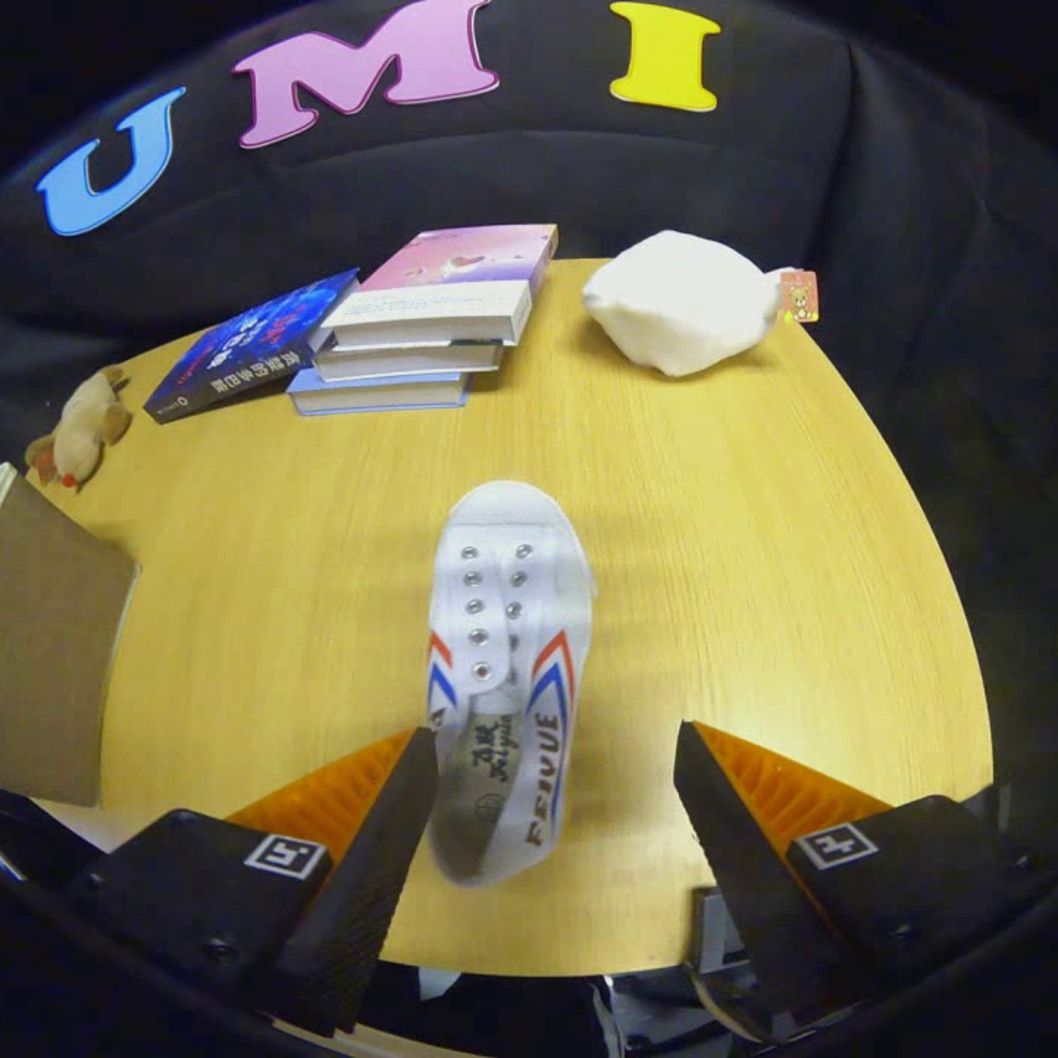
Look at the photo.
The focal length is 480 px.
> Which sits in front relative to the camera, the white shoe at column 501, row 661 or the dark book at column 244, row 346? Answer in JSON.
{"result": "white shoe"}
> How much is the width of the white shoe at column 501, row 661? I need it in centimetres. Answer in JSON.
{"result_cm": 7.0}
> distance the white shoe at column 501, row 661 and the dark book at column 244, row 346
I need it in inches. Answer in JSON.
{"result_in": 17.8}
